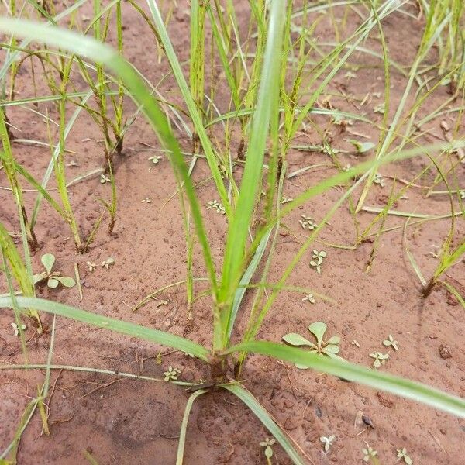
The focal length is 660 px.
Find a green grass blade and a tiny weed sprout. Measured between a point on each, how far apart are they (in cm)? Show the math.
Green grass blade: pixel (246, 281), depth ≈ 27.0 cm
Tiny weed sprout: pixel (320, 342), depth ≈ 27.7 cm
Offset across the image ≈ 4.0 cm
Depth offset = 27.7 − 27.0 = 0.7 cm
Distance = √(offset across the image² + depth offset²) = √(4.0² + 0.7²) = 4.1 cm
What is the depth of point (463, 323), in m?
0.292
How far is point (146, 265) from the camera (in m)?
0.299
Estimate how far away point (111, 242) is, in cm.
30.6
